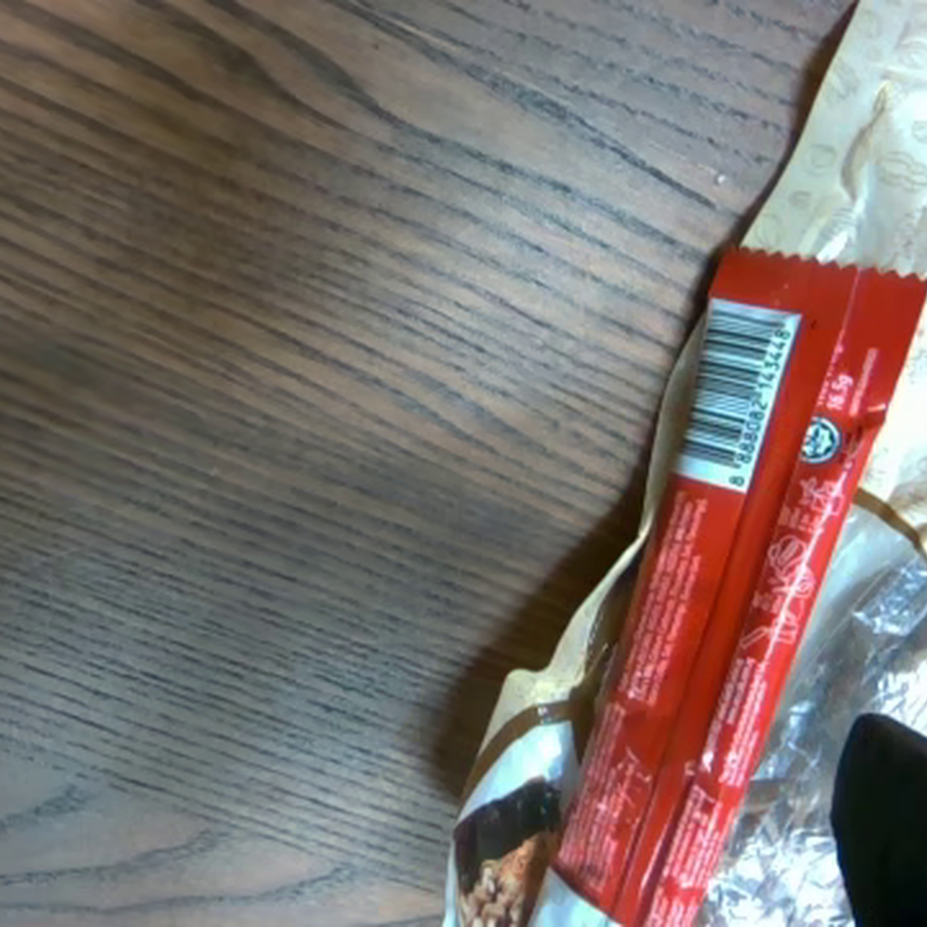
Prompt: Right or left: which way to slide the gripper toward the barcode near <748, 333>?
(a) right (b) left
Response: (a) right

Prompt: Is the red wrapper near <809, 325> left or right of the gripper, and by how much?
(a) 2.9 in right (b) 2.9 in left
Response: (a) 2.9 in right

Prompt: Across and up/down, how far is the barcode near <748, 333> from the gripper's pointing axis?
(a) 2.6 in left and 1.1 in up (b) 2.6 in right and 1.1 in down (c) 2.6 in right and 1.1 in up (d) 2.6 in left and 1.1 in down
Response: (c) 2.6 in right and 1.1 in up

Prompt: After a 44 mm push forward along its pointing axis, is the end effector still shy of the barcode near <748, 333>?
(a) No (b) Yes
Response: (b) Yes

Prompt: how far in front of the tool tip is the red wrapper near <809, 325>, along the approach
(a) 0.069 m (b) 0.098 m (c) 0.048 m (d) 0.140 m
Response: (a) 0.069 m

